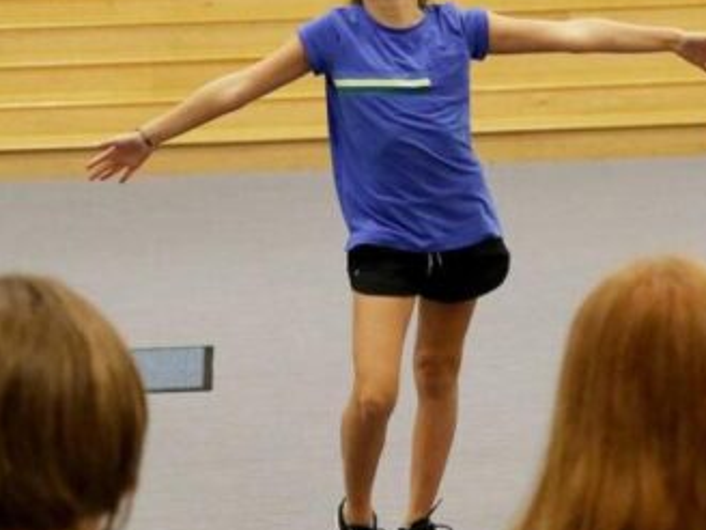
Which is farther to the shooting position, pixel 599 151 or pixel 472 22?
pixel 599 151

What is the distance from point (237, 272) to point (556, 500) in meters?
5.05

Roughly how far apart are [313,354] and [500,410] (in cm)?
77

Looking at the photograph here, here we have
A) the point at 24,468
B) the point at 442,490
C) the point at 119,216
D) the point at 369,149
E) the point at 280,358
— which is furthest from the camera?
the point at 119,216

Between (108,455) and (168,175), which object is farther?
(168,175)

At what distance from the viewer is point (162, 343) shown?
19.3 ft

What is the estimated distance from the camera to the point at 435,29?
3846 mm

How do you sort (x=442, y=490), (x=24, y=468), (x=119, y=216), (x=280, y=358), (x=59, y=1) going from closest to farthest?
(x=24, y=468) → (x=442, y=490) → (x=280, y=358) → (x=119, y=216) → (x=59, y=1)

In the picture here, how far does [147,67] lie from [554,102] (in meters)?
1.80

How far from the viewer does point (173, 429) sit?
16.8 ft

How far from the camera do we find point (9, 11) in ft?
30.5

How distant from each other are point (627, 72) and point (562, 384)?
7.35 metres

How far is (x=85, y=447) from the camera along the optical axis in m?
1.62

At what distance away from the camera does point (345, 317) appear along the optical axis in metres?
6.15

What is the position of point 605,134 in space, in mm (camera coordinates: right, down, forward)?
(1092, -562, 8882)

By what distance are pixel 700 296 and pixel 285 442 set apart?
329cm

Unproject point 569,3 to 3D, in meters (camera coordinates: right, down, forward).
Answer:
(1.00, -1.21, 9.51)

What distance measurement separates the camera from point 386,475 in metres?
4.70

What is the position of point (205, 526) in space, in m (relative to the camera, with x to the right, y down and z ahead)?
(-0.32, 0.56, 4.40)

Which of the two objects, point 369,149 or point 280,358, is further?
point 280,358

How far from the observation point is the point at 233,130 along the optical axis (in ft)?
28.9

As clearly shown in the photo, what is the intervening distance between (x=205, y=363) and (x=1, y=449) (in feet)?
13.4

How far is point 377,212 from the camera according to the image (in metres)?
3.81
